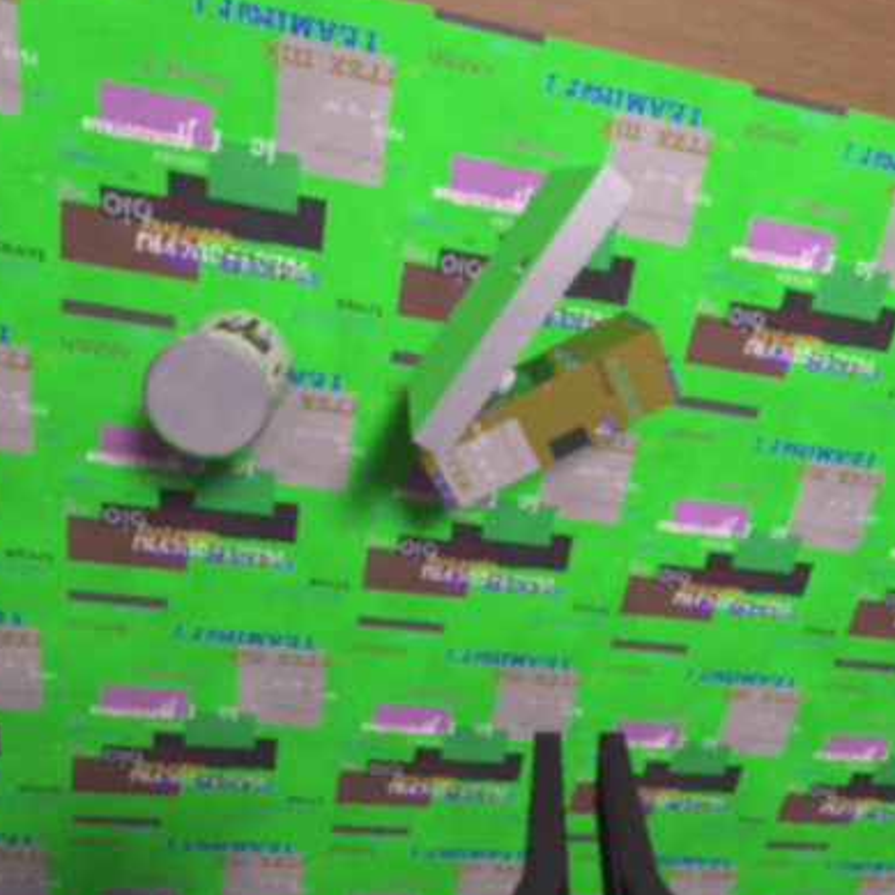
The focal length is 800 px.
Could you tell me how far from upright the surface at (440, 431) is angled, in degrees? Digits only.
90
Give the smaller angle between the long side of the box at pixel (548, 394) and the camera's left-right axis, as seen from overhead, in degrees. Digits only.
27
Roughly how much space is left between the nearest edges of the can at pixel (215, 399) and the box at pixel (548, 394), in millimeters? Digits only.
91
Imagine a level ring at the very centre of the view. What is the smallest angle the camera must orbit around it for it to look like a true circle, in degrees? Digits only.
18
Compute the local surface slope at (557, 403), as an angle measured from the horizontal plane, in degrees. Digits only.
0
